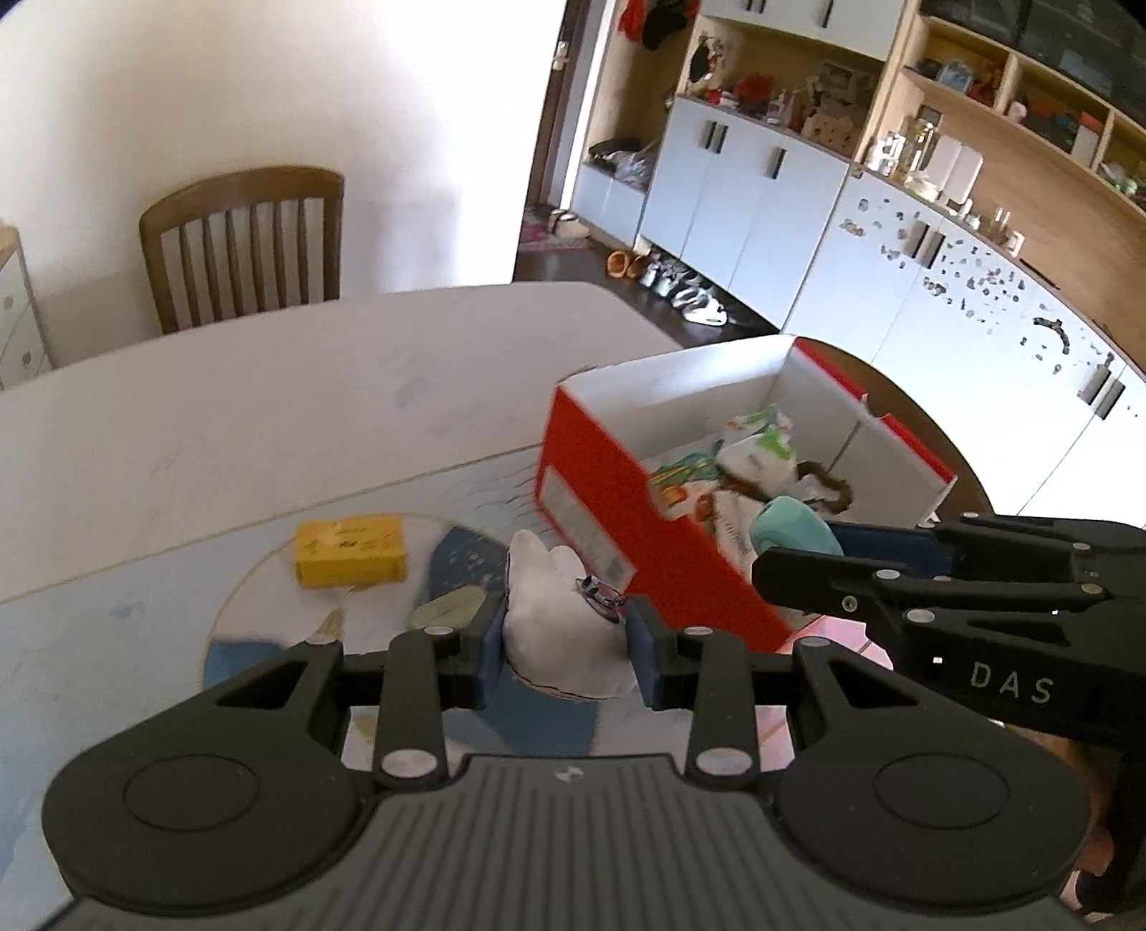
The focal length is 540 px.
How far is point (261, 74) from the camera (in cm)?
71.4
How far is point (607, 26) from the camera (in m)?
2.149
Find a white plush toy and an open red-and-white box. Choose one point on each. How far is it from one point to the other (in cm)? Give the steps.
White plush toy: at (556, 631), depth ≈ 13.4 cm
Open red-and-white box: at (631, 531), depth ≈ 31.9 cm
Difference across the image ≈ 4.2 cm
Depth difference = 31.9 − 13.4 = 18.5 cm
Straight-line distance = √(difference across the image² + depth difference²) = √(4.2² + 18.5²) = 19.0 cm
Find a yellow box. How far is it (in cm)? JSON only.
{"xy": [352, 552], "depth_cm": 31.0}
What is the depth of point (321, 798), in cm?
5.0
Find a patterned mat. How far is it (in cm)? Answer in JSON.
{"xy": [144, 624], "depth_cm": 26.2}
